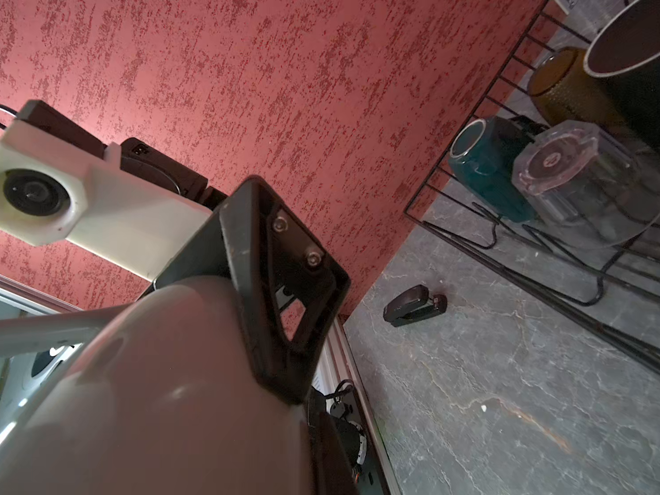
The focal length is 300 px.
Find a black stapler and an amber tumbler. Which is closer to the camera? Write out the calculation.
Black stapler: pixel (415, 307), depth ≈ 46.2 cm
Amber tumbler: pixel (562, 88), depth ≈ 30.9 cm
Depths: 30.9 < 46.2
Answer: amber tumbler
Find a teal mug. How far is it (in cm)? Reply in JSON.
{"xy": [483, 169], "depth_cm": 33.2}
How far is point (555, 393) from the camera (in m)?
0.288
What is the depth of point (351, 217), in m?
0.664
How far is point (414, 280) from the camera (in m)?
0.541
